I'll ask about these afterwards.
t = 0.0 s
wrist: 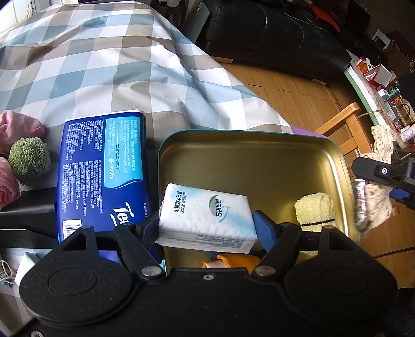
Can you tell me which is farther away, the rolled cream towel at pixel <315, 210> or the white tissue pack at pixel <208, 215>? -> rolled cream towel
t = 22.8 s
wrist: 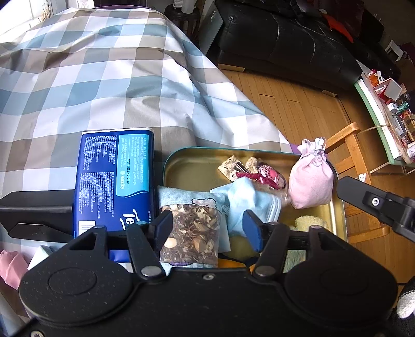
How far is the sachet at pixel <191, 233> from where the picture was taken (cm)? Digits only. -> 19.1
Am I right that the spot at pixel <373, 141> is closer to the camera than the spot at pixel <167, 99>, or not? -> no
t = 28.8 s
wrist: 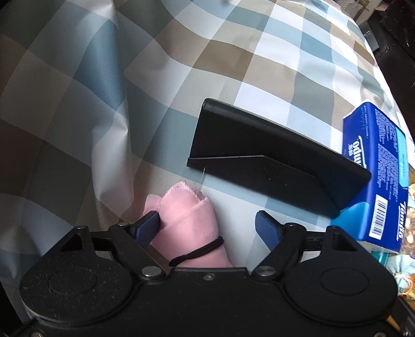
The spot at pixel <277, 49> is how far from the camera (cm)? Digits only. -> 22.8
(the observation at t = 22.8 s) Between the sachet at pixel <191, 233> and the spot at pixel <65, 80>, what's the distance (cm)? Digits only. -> 39.5
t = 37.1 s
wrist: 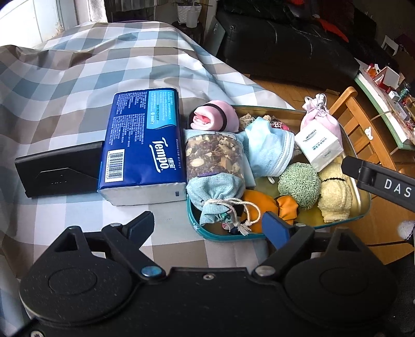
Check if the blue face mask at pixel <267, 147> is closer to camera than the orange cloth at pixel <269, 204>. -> no
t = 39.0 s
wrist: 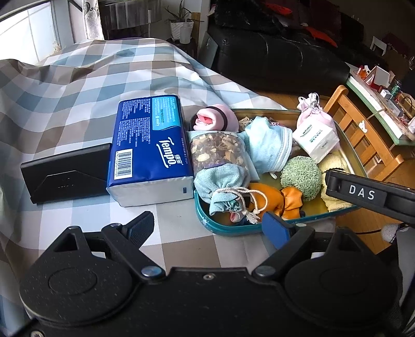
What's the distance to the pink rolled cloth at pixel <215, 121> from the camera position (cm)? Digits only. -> 24.2
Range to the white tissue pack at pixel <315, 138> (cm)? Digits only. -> 24.1
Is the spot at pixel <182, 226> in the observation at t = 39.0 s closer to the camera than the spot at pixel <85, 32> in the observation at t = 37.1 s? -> yes
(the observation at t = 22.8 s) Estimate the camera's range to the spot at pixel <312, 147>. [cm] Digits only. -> 27.4
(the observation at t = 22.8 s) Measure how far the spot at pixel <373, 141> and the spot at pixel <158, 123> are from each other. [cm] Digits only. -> 160.5
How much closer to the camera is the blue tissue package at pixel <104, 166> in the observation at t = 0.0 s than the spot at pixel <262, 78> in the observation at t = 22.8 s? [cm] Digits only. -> 85.6
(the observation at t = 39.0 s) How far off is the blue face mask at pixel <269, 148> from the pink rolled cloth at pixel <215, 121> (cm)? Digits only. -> 8.0
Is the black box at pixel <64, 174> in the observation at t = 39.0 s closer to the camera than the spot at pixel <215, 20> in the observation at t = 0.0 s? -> yes
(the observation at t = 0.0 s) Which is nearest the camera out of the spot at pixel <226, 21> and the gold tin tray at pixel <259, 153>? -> gold tin tray at pixel <259, 153>
